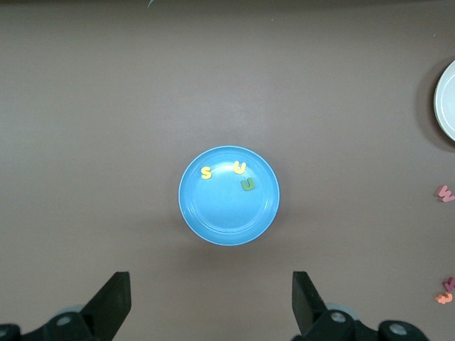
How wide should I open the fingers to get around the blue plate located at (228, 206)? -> 19.6 centimetres
